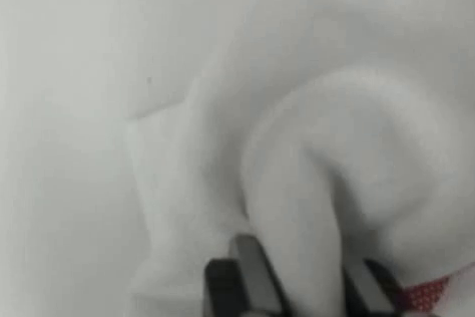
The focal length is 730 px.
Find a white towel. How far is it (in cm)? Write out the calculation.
Pixel: (378, 123)
Edge pixels: (218, 51), (453, 272)
Apparent span = √((453 - 218)² + (272 - 51)²) = 323 px
Physical span ≈ 6.9 cm
Depth = focal length × physical span / apparent span = 730 × 6.9 / 323 = 15.6 cm
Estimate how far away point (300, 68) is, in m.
0.152
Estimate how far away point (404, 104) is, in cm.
14.7
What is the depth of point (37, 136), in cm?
20.6
